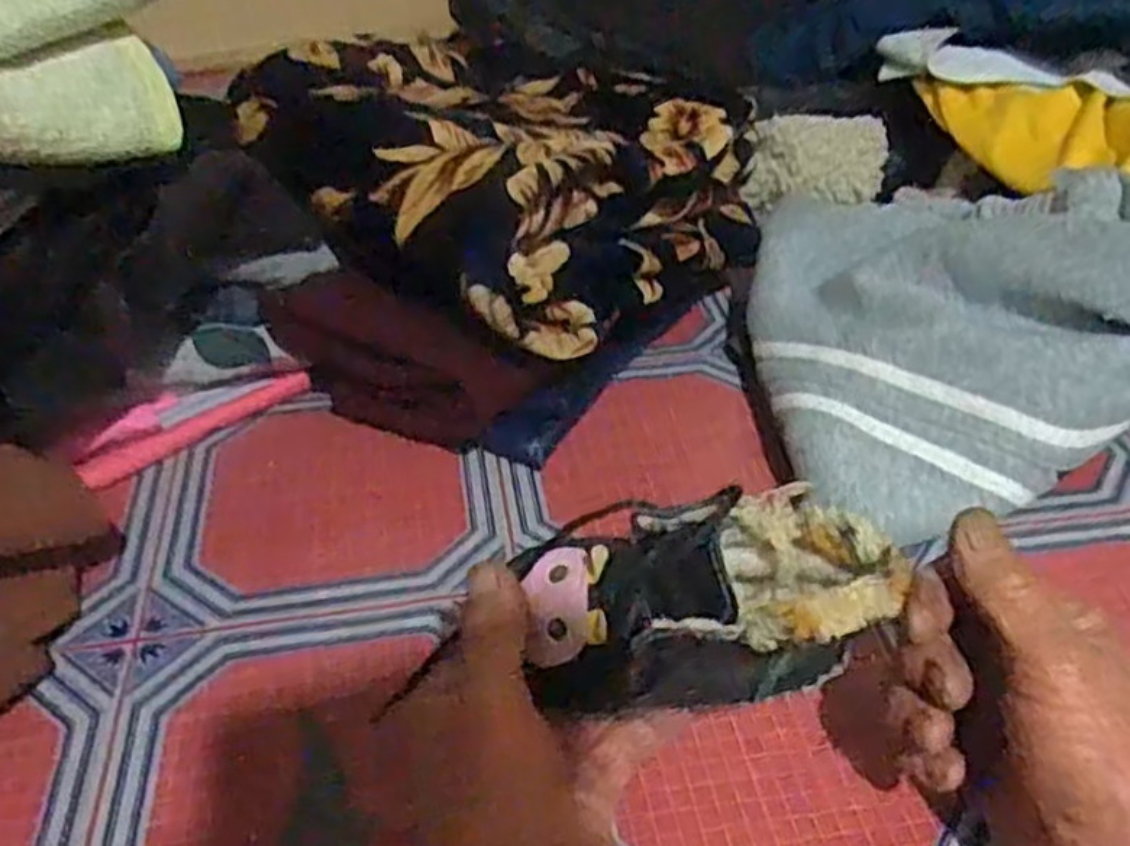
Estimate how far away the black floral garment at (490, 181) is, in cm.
55.4
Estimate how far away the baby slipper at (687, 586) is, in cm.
31.1
